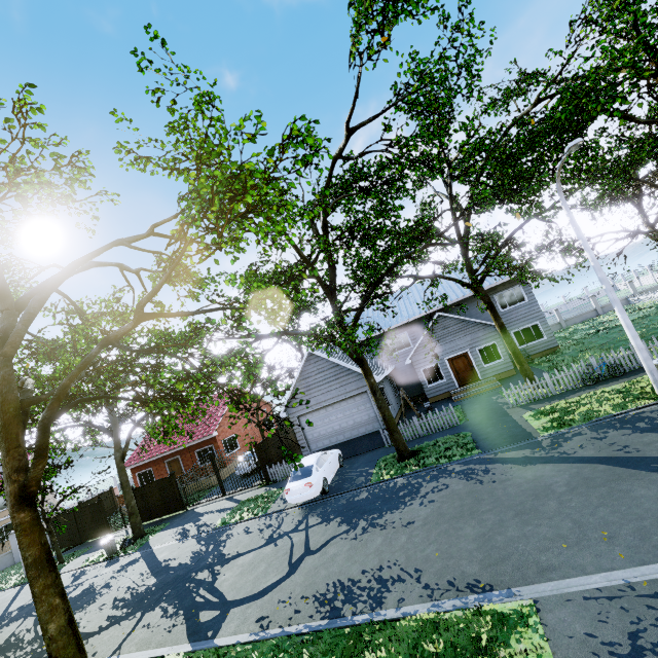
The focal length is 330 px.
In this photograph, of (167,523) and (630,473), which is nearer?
(630,473)

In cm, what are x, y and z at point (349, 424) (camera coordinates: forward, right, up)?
(2036, 124, -589)

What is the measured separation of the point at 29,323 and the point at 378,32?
1185 cm

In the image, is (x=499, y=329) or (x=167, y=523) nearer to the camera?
(x=499, y=329)

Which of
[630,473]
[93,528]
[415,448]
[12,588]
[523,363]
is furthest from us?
[93,528]

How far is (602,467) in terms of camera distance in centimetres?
863

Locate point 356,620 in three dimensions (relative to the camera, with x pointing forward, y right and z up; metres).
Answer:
(6.79, 0.56, -6.01)

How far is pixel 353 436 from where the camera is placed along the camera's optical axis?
798 inches

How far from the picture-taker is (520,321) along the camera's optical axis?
967 inches

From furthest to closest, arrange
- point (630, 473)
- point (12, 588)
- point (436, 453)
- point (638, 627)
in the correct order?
point (12, 588) > point (436, 453) > point (630, 473) > point (638, 627)

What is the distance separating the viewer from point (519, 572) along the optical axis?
6.41 metres

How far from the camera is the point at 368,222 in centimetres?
1266

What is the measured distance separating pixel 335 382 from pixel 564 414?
1168 centimetres

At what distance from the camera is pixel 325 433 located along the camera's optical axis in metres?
20.8

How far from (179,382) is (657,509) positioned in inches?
460

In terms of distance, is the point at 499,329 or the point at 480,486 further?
the point at 499,329

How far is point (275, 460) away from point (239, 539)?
7.59 meters

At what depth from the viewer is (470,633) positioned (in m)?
5.50

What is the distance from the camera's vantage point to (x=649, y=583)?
520 centimetres

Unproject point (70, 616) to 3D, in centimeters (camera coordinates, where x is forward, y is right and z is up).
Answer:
(713, -560, -623)

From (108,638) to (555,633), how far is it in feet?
40.2

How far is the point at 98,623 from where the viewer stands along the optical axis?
441 inches

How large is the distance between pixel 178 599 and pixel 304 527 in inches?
177
